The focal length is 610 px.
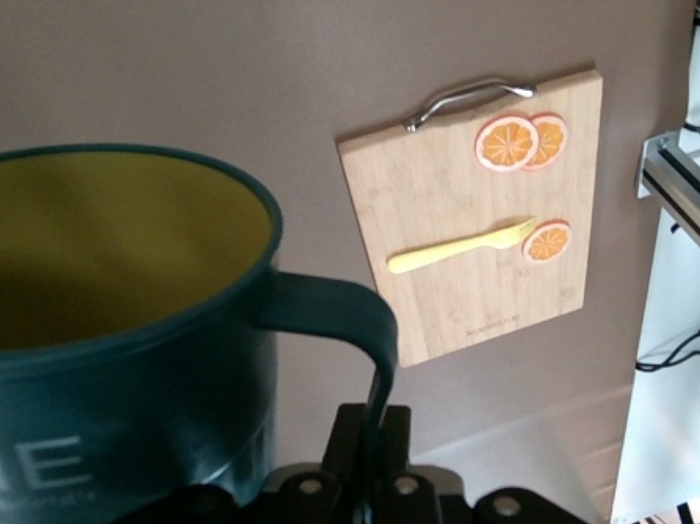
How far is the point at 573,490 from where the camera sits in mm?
1204

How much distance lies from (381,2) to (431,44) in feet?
0.179

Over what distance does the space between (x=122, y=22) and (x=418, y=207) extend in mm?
283

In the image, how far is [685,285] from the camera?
790mm

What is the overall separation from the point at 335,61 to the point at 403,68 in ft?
0.180

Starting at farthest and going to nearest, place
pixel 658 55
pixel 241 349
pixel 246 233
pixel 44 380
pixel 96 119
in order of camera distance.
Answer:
pixel 658 55
pixel 96 119
pixel 246 233
pixel 241 349
pixel 44 380

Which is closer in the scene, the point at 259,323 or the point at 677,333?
the point at 259,323

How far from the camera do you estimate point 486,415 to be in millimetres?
896

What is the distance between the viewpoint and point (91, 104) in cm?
44.7

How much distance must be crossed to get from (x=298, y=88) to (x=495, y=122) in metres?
0.169

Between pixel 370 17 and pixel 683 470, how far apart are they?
1.290 m

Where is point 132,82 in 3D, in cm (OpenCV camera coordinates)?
(-15.4, -12.8, 44.1)

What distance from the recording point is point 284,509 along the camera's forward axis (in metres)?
0.117

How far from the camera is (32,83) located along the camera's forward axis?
16.86 inches

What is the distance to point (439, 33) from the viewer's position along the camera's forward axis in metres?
0.460

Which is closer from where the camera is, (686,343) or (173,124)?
(173,124)

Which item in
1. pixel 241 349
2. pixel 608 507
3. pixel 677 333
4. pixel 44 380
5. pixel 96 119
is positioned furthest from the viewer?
pixel 608 507

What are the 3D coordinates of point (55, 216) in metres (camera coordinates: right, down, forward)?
(-0.070, -0.011, 0.152)

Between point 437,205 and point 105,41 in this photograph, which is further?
point 437,205

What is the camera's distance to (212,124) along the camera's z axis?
1.564ft

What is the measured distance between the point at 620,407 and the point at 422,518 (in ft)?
3.308

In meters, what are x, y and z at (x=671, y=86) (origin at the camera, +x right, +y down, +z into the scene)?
(0.304, -0.166, 0.539)

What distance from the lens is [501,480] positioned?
1.082m
